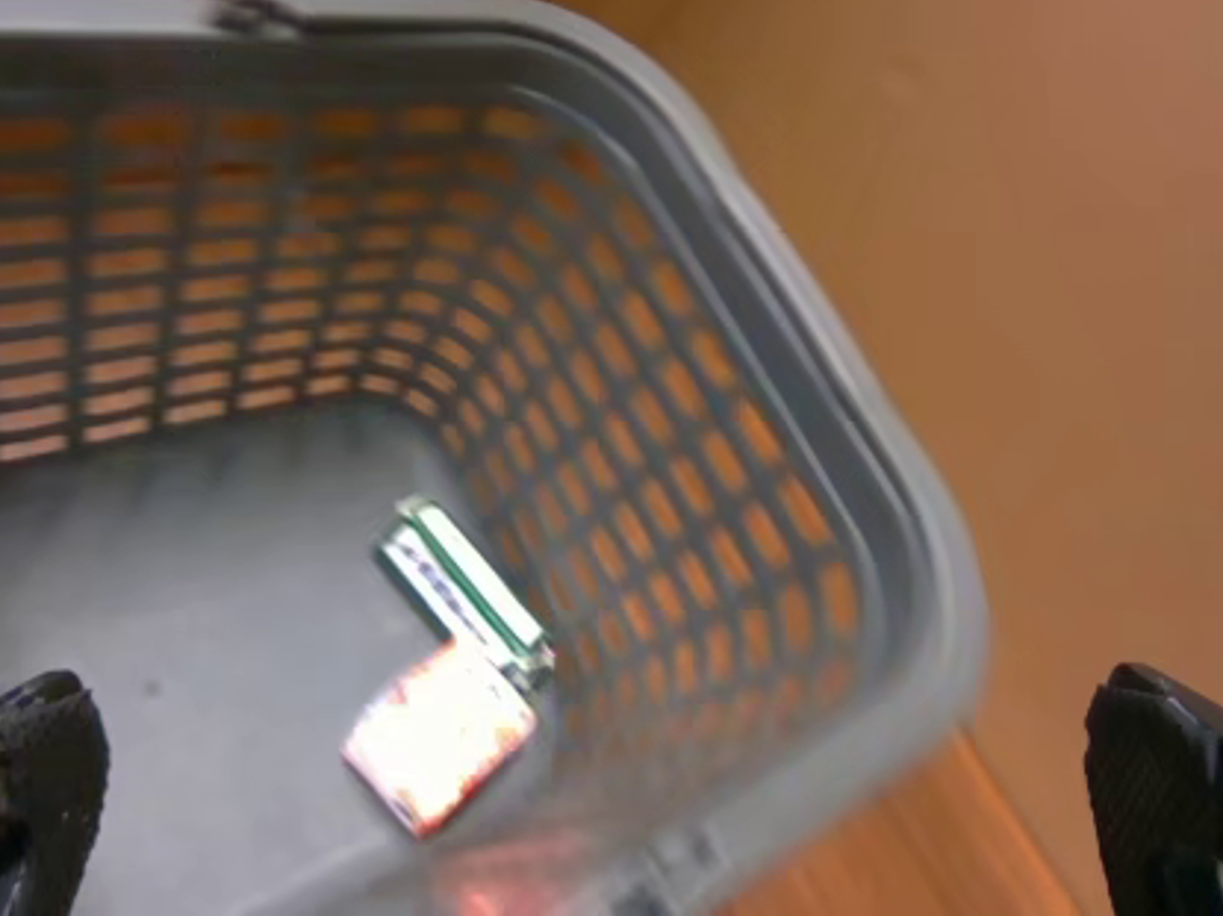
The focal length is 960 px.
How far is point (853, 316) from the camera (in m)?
0.66
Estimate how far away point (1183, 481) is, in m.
0.51
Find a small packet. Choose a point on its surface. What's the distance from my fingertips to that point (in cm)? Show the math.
Where the fingertips would meet: pixel (594, 725), depth: about 9.5 cm
Small packet: pixel (443, 726), depth: about 43.5 cm
Forward = object depth - fingertip depth = 43.5 - 9.5 = 34.0 cm
Right of the fingertips: about -7.2 cm
Down from the fingertips: about 12.1 cm
Total distance = sqrt(forward^2 + right^2 + down^2) = sqrt(34.0^2 + (-7.2)^2 + 12.1^2) = 36.8 cm
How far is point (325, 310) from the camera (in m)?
0.44
